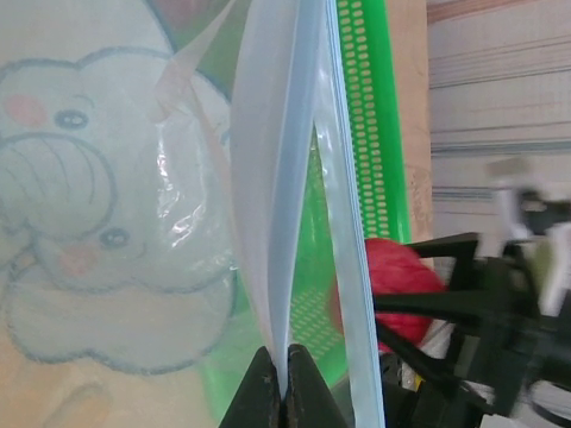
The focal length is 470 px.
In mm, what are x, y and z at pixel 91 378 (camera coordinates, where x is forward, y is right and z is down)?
(315, -134, 113)

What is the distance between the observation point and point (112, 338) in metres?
0.325

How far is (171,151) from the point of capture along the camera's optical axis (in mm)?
328

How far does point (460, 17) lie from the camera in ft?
2.393

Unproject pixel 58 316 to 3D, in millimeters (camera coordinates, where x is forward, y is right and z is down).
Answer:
(293, -145, 66)

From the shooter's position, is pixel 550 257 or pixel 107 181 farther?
pixel 107 181

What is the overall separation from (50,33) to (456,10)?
65.4 centimetres

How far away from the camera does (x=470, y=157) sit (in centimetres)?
75.7

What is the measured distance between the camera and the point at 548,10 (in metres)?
0.653

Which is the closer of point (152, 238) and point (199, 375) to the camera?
point (152, 238)

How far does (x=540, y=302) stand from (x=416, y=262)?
0.256 feet

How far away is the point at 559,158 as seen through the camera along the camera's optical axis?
0.678 m

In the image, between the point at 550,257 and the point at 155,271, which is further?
the point at 155,271

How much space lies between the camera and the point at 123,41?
0.297 metres

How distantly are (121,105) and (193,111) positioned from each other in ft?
0.166

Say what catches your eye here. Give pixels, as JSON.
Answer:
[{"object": "zipper", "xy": [284, 162]}]

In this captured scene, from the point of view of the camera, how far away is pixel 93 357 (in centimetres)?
31.5

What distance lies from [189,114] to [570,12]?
593 mm
